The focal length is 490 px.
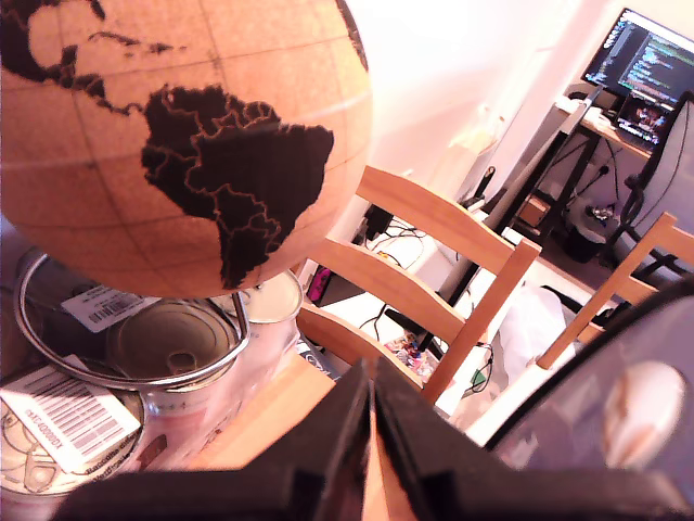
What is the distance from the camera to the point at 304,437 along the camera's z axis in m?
0.089

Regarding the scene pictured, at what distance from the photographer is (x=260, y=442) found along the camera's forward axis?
1.682ft

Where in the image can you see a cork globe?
(163, 142)

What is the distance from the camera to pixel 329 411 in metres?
0.100

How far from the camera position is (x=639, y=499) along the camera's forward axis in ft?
0.171

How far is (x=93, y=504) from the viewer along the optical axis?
0.179 feet
